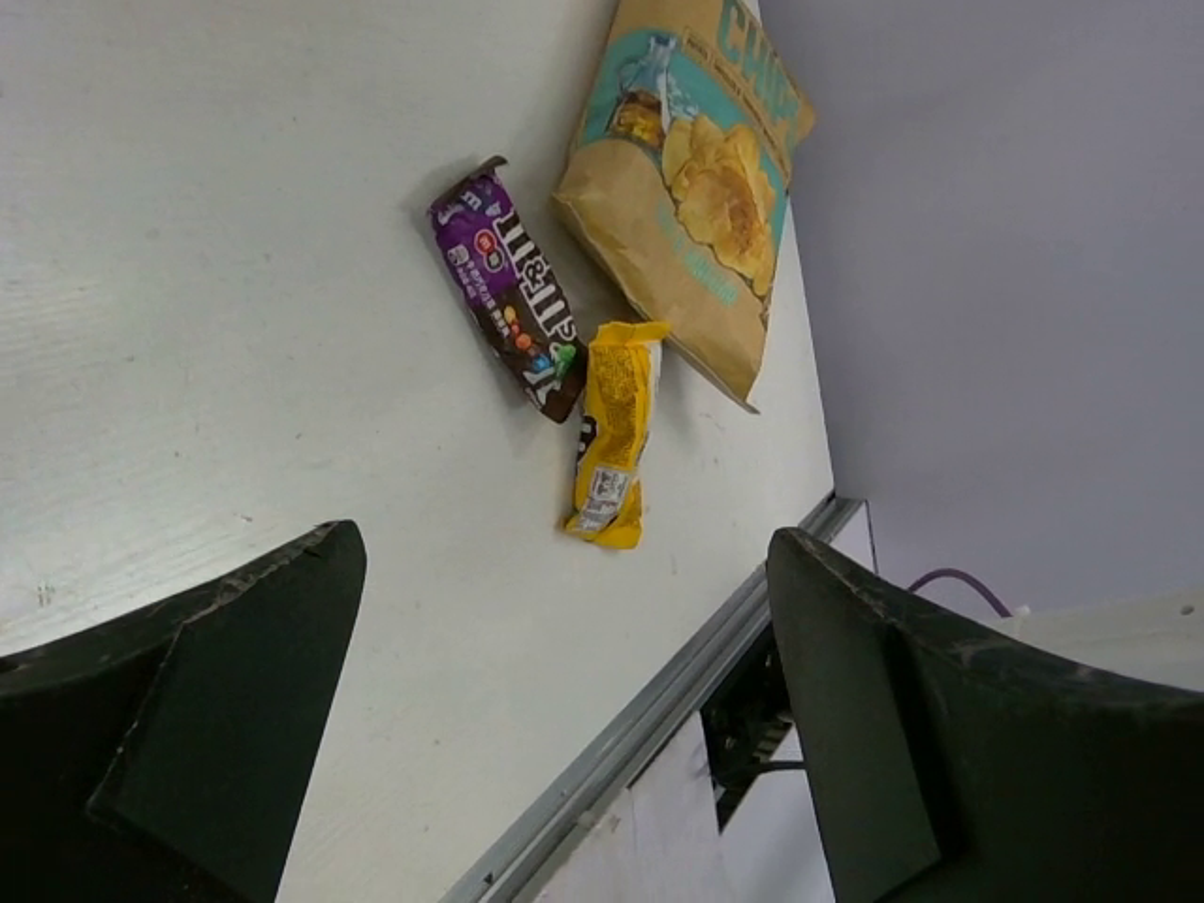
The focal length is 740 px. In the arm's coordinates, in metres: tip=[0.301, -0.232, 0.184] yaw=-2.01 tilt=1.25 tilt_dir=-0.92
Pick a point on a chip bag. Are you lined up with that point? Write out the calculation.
Chip bag: at (687, 179)
Spot straight below the gripper: (173, 540)
Offset right in the image ≈ 0.232 m
Offset up in the image ≈ 0.202 m
Image right, in the arm's axes = (cos(yaw), sin(yaw)) = (cos(-2.01), sin(-2.01)) = (-0.425, -0.905)
Image up, in the arm's axes = (-sin(yaw), cos(yaw)) = (0.905, -0.425)
Move = offset right × image right + offset up × image up = 0.232 × (-0.425, -0.905) + 0.202 × (0.905, -0.425) = (0.084, -0.296) m
New position = tip + move = (0.301, -0.232) + (0.084, -0.296) = (0.385, -0.528) m
Distance to move = √(0.084² + (-0.296)²) = 0.308 m
Lined up (within 0.02 m)? 0.308 ≥ 0.02, so no
